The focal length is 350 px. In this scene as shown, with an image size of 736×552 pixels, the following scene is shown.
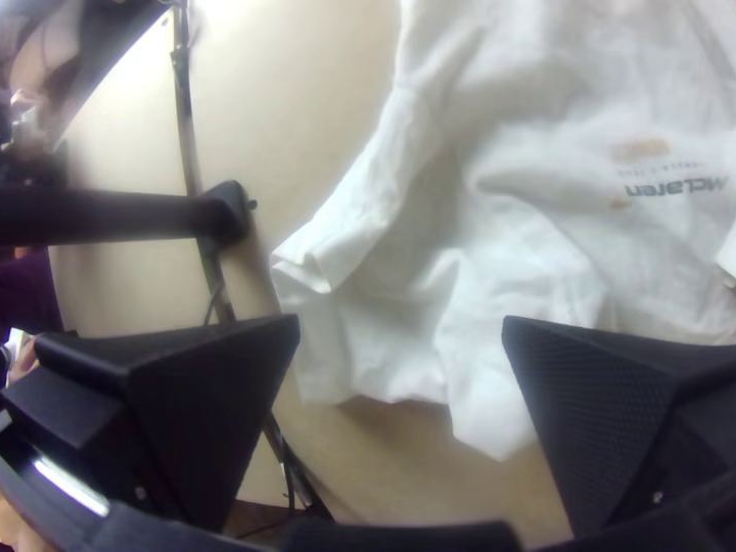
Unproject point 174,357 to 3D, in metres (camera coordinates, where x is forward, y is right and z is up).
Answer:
(0.058, -0.037, -0.016)

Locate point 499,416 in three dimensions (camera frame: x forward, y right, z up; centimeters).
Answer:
(13.8, 5.5, -6.3)

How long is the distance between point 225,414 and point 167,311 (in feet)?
0.83

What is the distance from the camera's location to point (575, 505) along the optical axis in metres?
0.07

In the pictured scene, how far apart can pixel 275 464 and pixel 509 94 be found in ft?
1.06

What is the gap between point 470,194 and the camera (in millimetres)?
185

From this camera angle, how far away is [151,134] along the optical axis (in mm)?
265

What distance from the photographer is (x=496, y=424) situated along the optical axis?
13.7 cm

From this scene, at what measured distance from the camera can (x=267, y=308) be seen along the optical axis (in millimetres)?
239

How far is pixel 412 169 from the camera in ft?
0.57

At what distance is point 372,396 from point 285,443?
103 millimetres

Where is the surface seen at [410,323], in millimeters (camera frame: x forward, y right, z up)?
(205, 24, -28)

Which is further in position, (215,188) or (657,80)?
(215,188)

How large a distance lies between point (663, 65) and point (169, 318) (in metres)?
0.43

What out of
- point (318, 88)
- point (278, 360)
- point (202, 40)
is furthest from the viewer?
point (202, 40)

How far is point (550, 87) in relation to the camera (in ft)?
0.51

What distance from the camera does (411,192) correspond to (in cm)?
19.4

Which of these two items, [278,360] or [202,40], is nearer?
[278,360]

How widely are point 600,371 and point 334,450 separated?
0.23 m

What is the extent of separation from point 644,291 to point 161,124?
1.266 ft

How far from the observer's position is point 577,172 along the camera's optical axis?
0.16 metres

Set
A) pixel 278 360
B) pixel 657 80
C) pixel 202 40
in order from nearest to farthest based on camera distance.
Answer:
pixel 278 360 → pixel 657 80 → pixel 202 40

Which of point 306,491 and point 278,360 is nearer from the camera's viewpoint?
point 278,360
